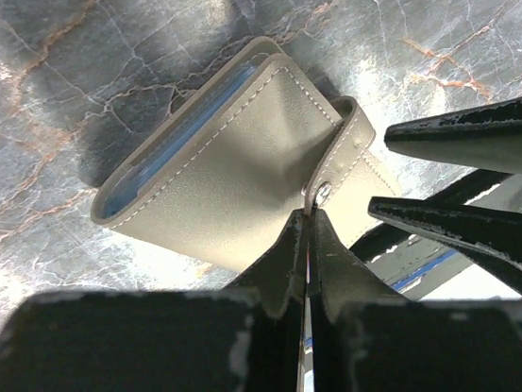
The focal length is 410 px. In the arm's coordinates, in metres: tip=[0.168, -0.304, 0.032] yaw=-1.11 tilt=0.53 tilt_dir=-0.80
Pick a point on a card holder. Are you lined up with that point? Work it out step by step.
Card holder: pixel (259, 150)
Where the gripper would land: (277, 174)
Error right in the picture ≈ -0.015 m
Error up in the picture ≈ 0.033 m
Picture right, in the arm's axes = (cos(yaw), sin(yaw)) = (cos(-1.11), sin(-1.11)) = (0.445, -0.896)
Picture up, in the arm's axes = (-sin(yaw), cos(yaw)) = (0.896, 0.445)
Move = error right · picture right + error up · picture up = -0.015 · (0.445, -0.896) + 0.033 · (0.896, 0.445) = (0.023, 0.028) m
Goal = tip + move = (0.168, -0.304) + (0.023, 0.028) = (0.191, -0.276) m
Distance to move = √(0.023² + 0.028²) = 0.036 m
Lined up (within 0.02 m)? 0.036 ≥ 0.02, so no
